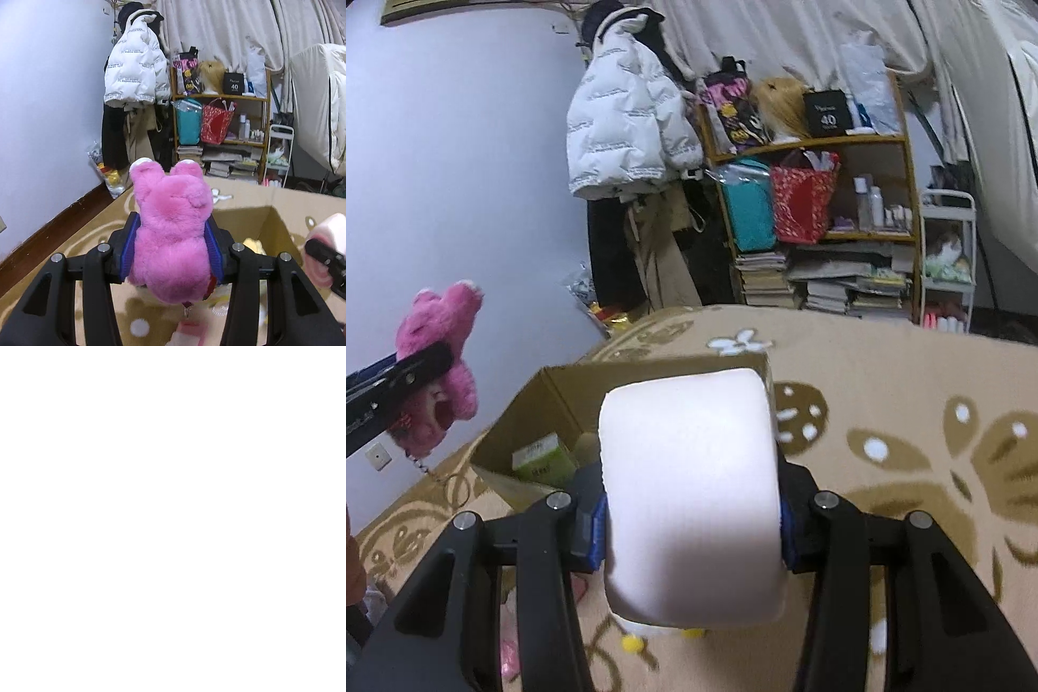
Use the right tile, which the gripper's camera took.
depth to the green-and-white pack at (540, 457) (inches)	10.3
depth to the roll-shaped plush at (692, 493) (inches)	3.1
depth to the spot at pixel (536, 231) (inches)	45.5
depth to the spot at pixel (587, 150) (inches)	32.4
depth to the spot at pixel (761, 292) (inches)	47.8
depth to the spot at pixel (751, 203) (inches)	39.9
